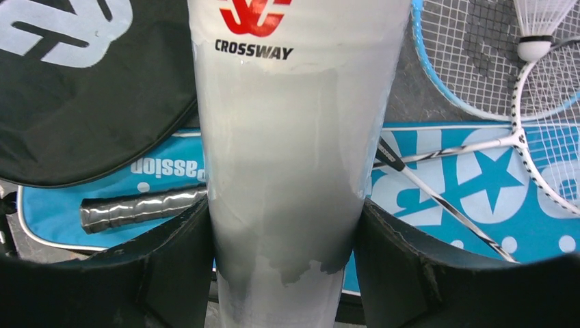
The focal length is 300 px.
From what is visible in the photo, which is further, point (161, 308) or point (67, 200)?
point (67, 200)

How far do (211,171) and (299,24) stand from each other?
0.178 feet

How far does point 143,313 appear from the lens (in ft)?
0.223

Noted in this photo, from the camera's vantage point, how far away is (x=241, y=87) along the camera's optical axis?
0.244 feet

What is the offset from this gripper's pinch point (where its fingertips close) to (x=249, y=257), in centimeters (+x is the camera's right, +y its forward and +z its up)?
(-1.2, -4.6, -1.6)

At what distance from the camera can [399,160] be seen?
26.3cm

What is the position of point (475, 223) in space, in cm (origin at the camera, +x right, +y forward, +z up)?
(19.8, 31.0, -6.2)

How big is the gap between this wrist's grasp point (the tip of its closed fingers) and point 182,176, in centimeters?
15.2

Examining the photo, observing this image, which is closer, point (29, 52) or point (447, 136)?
point (29, 52)

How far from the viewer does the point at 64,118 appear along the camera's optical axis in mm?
233

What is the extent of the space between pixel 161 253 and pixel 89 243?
9.00 inches

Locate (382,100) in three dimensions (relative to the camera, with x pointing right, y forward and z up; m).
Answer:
(0.028, 0.087, 0.019)

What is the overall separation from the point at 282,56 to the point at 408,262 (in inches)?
2.34

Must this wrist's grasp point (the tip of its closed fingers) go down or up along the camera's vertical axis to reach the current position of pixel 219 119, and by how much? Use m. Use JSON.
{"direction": "up", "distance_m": 0.030}

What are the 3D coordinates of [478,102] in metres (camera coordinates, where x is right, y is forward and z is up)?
(0.200, 0.309, 0.066)

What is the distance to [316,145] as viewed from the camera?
0.081m

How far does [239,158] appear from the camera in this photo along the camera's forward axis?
8.5cm

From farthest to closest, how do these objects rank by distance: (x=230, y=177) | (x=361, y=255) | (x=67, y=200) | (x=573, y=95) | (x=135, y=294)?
(x=573, y=95) > (x=67, y=200) > (x=361, y=255) > (x=230, y=177) > (x=135, y=294)

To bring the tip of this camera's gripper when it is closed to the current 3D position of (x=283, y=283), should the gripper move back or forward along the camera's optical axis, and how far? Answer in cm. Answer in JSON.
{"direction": "back", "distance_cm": 4.2}

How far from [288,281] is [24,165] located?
0.241 m

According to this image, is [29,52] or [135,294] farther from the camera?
[29,52]

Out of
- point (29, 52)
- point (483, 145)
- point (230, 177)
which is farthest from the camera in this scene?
point (483, 145)

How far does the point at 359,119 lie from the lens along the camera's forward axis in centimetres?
8.2

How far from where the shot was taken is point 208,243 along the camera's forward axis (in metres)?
0.119

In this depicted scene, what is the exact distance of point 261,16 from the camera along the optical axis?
0.211 feet

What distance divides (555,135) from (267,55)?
388mm

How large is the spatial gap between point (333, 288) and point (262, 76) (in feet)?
0.296
